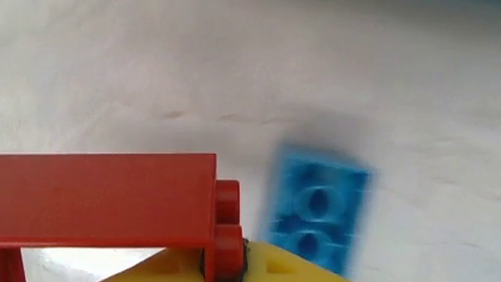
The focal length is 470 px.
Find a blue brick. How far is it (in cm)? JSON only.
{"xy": [319, 187], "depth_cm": 16.0}
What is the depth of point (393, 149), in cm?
18.1
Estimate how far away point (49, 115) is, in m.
0.179
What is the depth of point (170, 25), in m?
0.176
